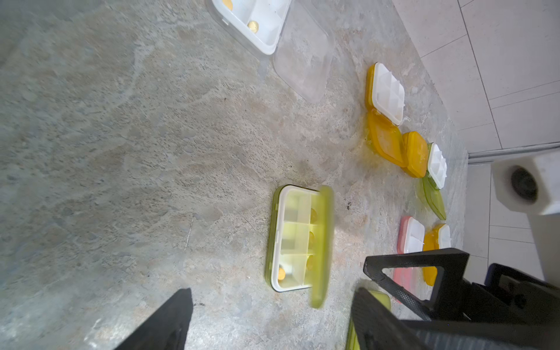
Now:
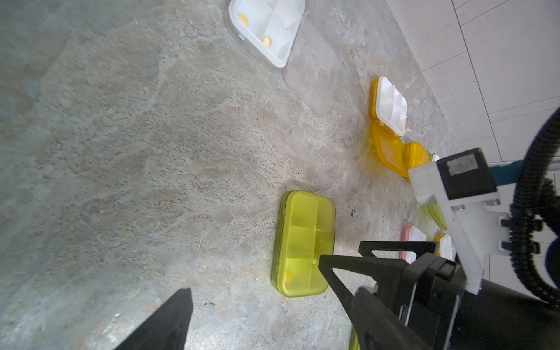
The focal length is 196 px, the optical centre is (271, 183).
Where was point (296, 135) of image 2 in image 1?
[288, 127]
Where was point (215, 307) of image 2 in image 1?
[205, 307]
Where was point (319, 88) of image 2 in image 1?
[312, 76]
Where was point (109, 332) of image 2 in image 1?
[90, 339]
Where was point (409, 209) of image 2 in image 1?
[407, 200]
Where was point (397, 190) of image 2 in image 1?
[395, 180]
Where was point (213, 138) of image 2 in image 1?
[198, 131]
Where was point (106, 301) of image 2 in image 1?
[86, 306]
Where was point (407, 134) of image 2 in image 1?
[405, 122]
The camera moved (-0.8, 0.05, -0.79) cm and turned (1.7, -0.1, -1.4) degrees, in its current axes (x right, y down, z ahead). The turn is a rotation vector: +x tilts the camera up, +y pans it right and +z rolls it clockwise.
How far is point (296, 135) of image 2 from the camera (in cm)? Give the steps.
In image 1: (288, 127)
Lens distortion: small
With the camera's turn undone = (288, 127) rotated by (-1.7, 0.1, 1.4) degrees = (289, 134)
Parallax in x = 289 - 296 = -7 px, too small to triangulate
Estimated depth: about 21.3 cm
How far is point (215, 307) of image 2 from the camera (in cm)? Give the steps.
In image 1: (205, 307)
Lens distortion: small, but non-square pixels can throw off triangulation
Estimated depth: about 15.5 cm
